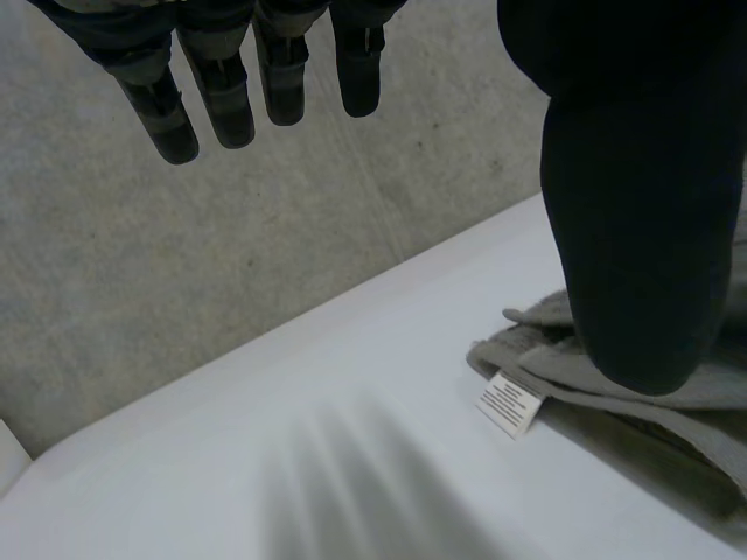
### Is the width of the white label above 0.048 meters? (yes/no)
no

